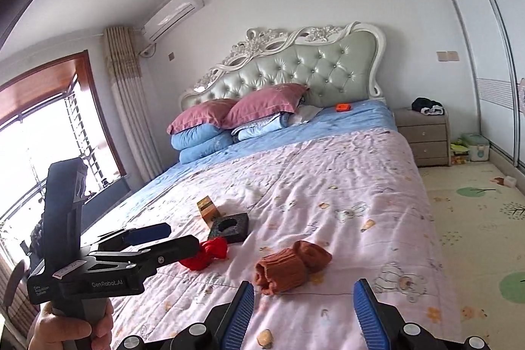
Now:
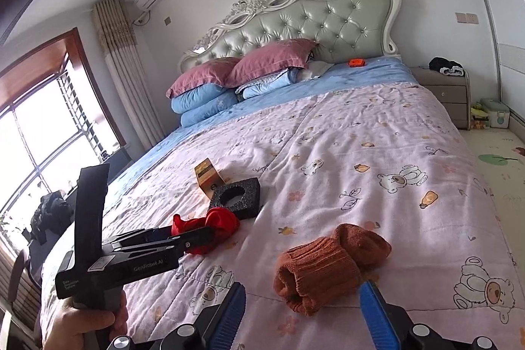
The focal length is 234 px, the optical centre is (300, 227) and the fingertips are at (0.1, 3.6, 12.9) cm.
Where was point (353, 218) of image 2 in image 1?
[311, 240]
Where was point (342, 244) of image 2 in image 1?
[296, 251]
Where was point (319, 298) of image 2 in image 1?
[279, 282]
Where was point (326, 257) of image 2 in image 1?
[284, 258]
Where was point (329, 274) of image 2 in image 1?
[285, 267]
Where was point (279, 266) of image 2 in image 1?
[255, 264]
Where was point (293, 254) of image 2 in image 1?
[265, 258]
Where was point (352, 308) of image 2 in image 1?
[303, 294]
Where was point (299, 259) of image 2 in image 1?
[268, 260]
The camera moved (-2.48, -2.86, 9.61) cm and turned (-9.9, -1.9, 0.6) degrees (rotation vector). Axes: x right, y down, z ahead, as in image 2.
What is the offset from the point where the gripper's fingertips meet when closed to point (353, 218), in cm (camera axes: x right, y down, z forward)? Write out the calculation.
Match in image 1: (311, 240)
Lens distortion: small
Corrected for the turn = (311, 240) rotated by (9.9, 1.9, -0.6) degrees = (319, 199)
Disparity in x = 319 − 353 = -34 px
Pixels from centre = 319 − 300 = 19 px
Depth = (focal length × move right − pixels from centre × move ahead) / disparity = (234 × (-2.48) − 19 × 9.61) / (-34) = (-580.32 − 182.59) / (-34) = -762.91 / (-34) = 22.4 cm
Right of the camera = (x − centre x) × depth / focal length = (353 − 300) × 22.4 / 234 = 5.1 cm
Down from the camera = (y − centre y) × depth / focal length = (218 − 227) × 22.4 / 234 = -0.9 cm
From the fingertips = (right, down, depth) − fingertips = (5.1, -0.9, 22.4) − (0.1, 3.6, 12.9) = (5.0, -4.5, 9.5) cm
Between the fingers? no
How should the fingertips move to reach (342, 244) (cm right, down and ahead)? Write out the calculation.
Match in image 1: (296, 251)
Lens distortion: small
Corrected for the turn = (296, 251) rotated by (9.9, 1.9, -0.6) degrees = (304, 210)
Disparity in x = 304 − 342 = -38 px
Pixels from centre = 304 − 300 = 4 px
Depth = (focal length × move right − pixels from centre × move ahead) / disparity = (234 × (-2.48) − 4 × 9.61) / (-38) = (-580.32 − 38.44) / (-38) = -618.76 / (-38) = 16.3 cm
Right of the camera = (x − centre x) × depth / focal length = (342 − 300) × 16.3 / 234 = 2.9 cm
Down from the camera = (y − centre y) × depth / focal length = (244 − 227) × 16.3 / 234 = 1.2 cm
From the fingertips = (right, down, depth) − fingertips = (2.9, 1.2, 16.3) − (0.1, 3.6, 12.9) = (2.8, -2.4, 3.4) cm
Between the fingers? no
